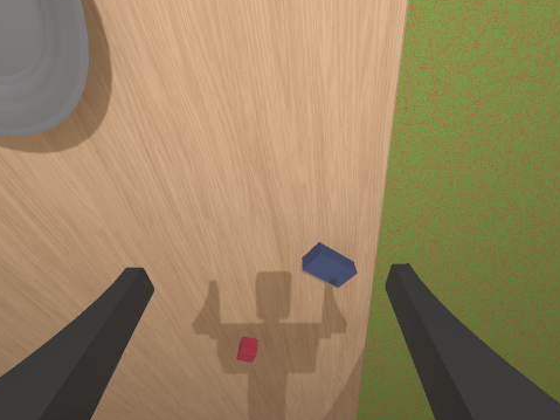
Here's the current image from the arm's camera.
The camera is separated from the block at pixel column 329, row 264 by 25.2cm.
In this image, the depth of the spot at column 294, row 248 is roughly 26.3cm.
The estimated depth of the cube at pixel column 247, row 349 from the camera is 35.6cm.
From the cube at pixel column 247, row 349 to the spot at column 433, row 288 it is 153.6cm.
